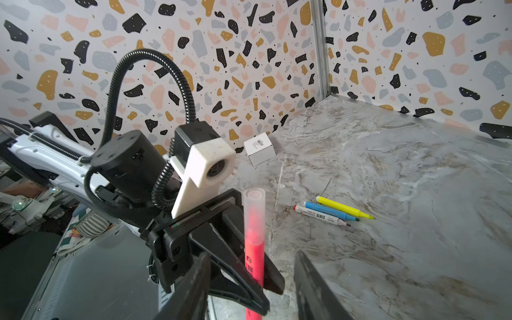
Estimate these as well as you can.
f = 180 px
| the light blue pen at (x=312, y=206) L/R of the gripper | right |
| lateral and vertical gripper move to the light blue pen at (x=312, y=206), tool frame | right by 14 centimetres; down by 21 centimetres |
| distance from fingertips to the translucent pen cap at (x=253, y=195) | 4 centimetres |
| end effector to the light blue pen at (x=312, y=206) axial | 29 centimetres |
